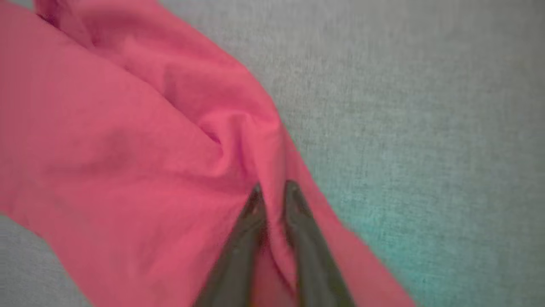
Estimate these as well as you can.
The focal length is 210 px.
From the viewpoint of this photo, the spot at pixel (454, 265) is 9.7 centimeters away.
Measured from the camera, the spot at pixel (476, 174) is 10.0 centimeters away.
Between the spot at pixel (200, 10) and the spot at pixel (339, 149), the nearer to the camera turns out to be the spot at pixel (339, 149).
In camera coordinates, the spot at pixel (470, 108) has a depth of 10.4 centimeters.
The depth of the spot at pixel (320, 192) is 10.9 centimeters.
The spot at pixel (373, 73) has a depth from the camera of 11.5 centimeters.
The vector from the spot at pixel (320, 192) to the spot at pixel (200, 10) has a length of 14.7 centimeters.
